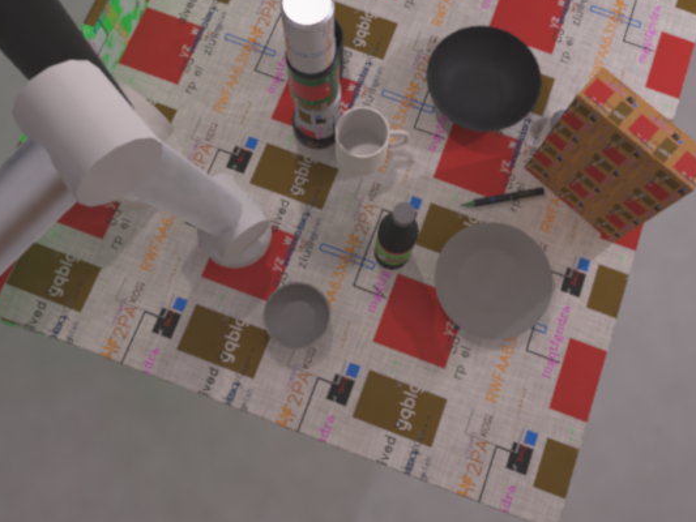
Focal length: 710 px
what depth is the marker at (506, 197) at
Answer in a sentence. The range from the camera to the marker at (506, 197) is 118.9 centimeters.
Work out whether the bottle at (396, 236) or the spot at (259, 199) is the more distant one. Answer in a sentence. Comparing how far the bottle at (396, 236) and the spot at (259, 199) are from the camera, the farther is the spot at (259, 199).
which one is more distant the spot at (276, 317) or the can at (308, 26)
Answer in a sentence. In terms of distance to the camera, between the spot at (276, 317) and the can at (308, 26) the larger belongs to the spot at (276, 317).
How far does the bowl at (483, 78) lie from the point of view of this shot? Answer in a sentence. The range from the camera to the bowl at (483, 78) is 124.7 centimeters.
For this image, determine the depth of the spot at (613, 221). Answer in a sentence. In camera coordinates, the spot at (613, 221) has a depth of 112.8 centimeters.
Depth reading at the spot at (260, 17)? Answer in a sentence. As far as I can tell, the spot at (260, 17) is 127.2 centimeters from the camera.
